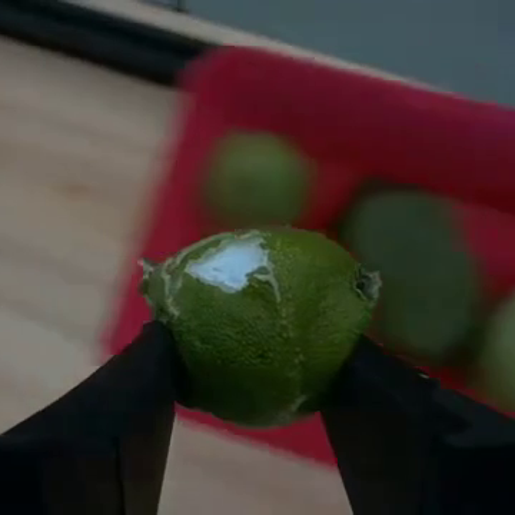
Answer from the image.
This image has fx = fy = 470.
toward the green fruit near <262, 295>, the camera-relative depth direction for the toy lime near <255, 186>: closer
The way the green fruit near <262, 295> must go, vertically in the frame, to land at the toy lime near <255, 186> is up.
